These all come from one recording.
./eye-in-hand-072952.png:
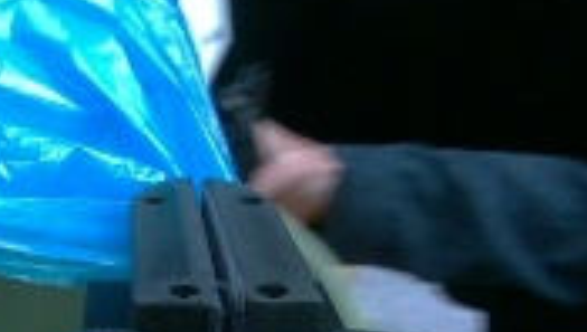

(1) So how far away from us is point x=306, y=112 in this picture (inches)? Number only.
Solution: 51.8
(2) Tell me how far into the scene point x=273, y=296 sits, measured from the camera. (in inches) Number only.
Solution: 3.3
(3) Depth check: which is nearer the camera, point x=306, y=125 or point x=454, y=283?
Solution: point x=454, y=283
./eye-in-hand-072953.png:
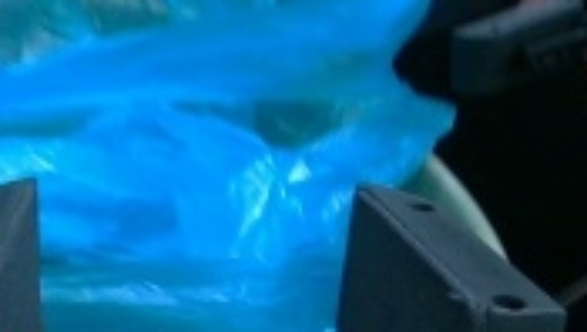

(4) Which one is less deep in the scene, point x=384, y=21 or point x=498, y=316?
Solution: point x=498, y=316
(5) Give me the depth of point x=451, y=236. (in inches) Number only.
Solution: 3.7
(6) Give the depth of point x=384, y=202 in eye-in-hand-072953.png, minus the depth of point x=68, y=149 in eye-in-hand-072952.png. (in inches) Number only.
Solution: -1.0
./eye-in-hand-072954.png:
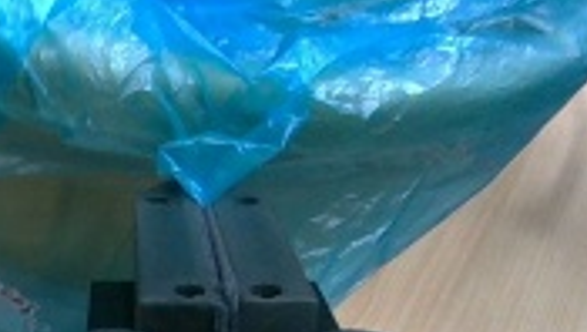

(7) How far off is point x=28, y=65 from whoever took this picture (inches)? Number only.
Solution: 4.1
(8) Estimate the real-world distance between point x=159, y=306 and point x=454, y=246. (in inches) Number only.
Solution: 13.2
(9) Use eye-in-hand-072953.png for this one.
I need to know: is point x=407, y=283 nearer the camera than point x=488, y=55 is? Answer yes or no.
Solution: Yes.
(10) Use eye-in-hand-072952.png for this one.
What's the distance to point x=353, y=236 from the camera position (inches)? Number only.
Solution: 19.4
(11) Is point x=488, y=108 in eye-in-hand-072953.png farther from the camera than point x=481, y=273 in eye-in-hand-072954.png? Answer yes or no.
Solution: Yes.
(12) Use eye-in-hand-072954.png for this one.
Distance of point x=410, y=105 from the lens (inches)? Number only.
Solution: 4.4
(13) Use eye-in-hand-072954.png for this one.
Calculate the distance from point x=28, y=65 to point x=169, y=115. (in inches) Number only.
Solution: 1.0
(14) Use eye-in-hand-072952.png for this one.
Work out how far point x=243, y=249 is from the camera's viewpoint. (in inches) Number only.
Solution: 3.5
